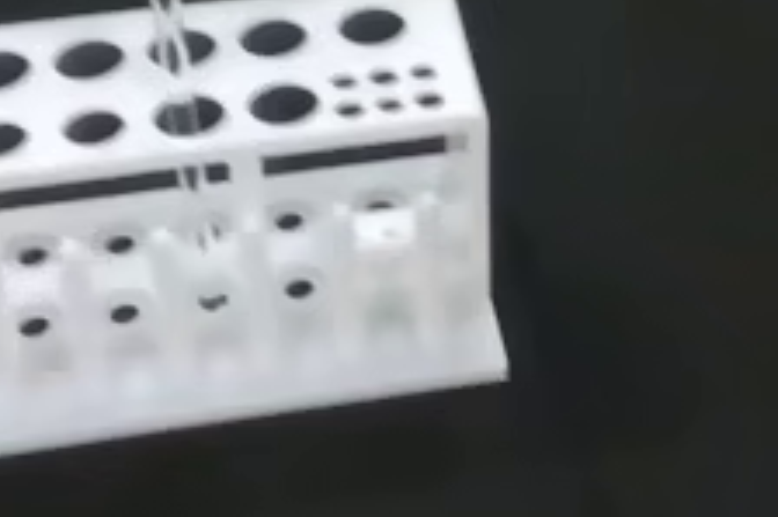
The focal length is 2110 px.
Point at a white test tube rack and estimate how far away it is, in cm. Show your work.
Position in the image: (98, 216)
Edges: (71, 18), (128, 431)
Size in the image = sqrt((128 - 71)**2 + (431 - 18)**2) = 417 px
True size ~ 13.1 cm
Depth = focal length * true size / size in the image = 2110 * 13.1 / 417 = 66.3 cm
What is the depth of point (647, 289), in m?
0.71
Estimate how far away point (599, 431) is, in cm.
66.6
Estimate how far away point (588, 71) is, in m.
0.80
